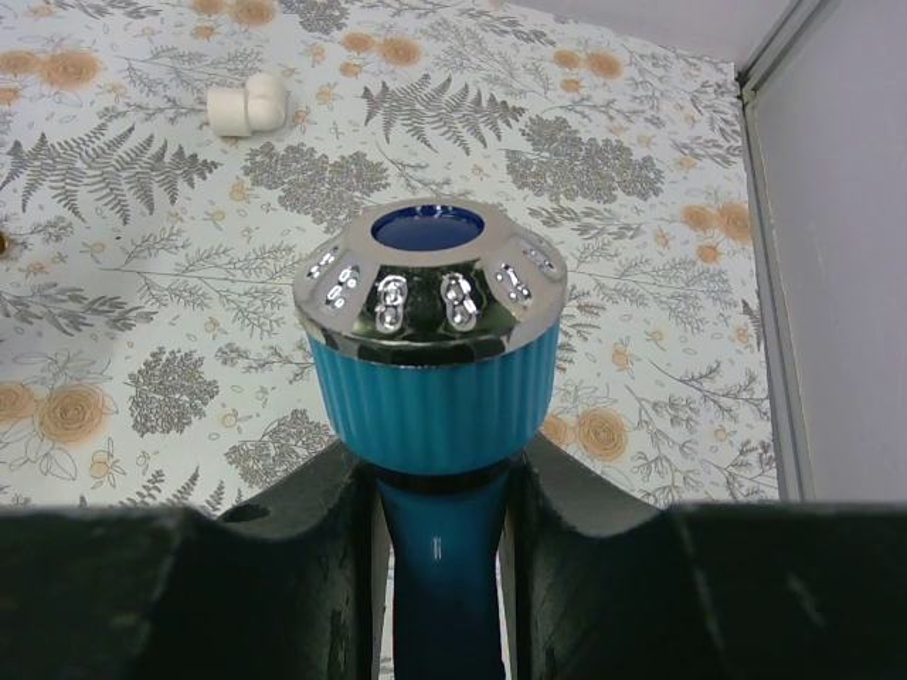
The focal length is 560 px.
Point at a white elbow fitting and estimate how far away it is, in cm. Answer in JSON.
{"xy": [250, 109], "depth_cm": 44.5}
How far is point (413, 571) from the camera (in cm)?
11.0
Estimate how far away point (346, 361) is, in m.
0.083
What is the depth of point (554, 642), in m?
0.069
